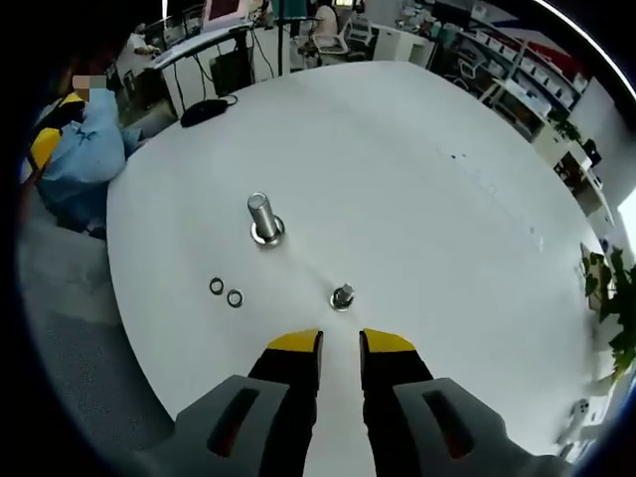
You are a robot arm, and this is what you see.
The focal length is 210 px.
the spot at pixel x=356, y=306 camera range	19.9cm
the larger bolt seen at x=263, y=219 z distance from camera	18.2cm
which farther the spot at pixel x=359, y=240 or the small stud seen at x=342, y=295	the spot at pixel x=359, y=240
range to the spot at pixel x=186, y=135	31.0cm
